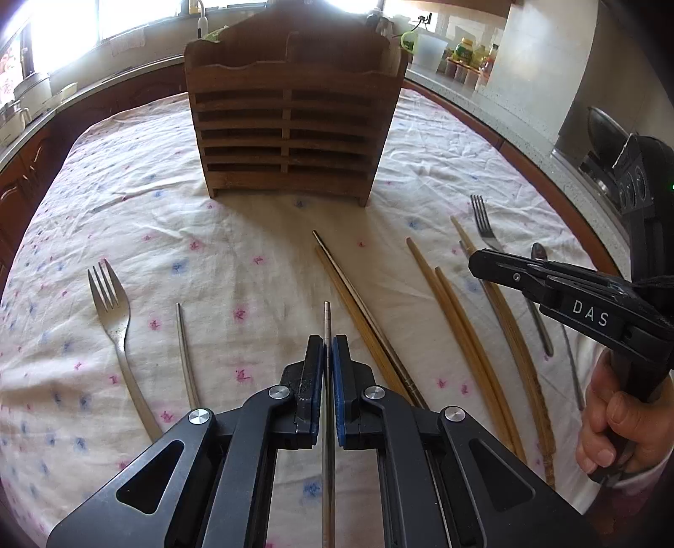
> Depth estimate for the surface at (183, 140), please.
Roughly 264 mm.
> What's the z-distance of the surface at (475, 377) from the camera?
Roughly 141 mm.
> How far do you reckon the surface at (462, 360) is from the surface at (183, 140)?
Roughly 374 mm.
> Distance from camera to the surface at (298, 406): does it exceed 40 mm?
Yes.
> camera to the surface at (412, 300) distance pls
Roughly 170 mm.
